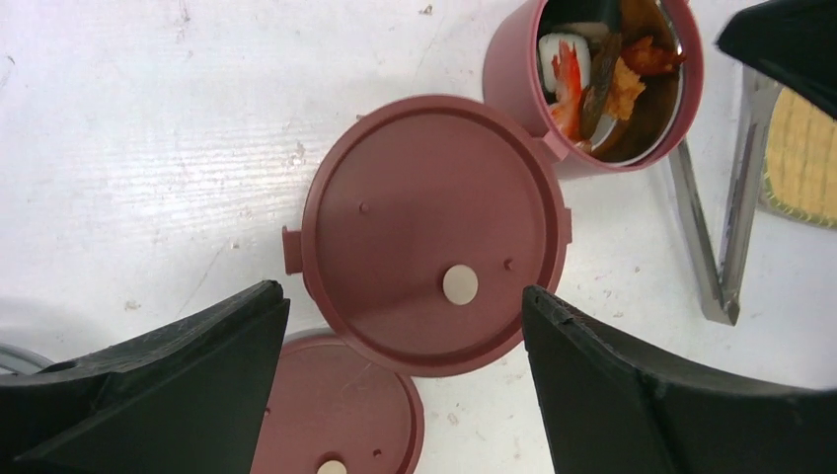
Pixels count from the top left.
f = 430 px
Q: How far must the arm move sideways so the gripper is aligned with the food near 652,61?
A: Close to 182 mm right.
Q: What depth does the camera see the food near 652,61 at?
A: About 321 mm from the camera.
